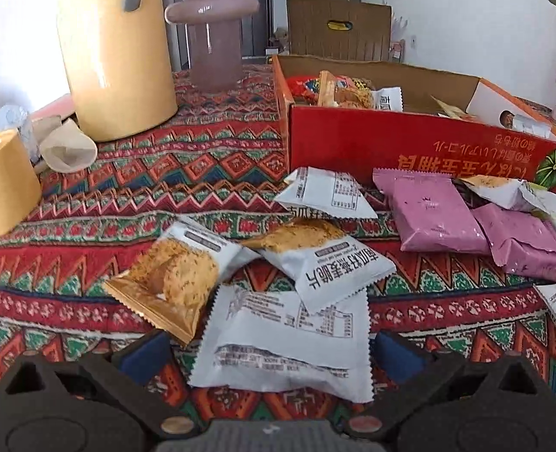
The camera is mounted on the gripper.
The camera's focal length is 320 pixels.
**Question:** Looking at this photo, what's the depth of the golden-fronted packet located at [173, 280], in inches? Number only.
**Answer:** 6.4

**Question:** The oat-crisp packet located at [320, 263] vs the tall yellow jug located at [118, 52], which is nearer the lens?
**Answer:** oat-crisp packet

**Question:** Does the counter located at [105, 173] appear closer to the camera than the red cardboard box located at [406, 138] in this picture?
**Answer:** no

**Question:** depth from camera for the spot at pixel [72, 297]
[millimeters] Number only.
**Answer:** 172

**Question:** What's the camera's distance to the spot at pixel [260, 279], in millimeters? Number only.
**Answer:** 184

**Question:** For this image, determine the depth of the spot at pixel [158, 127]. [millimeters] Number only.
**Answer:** 366

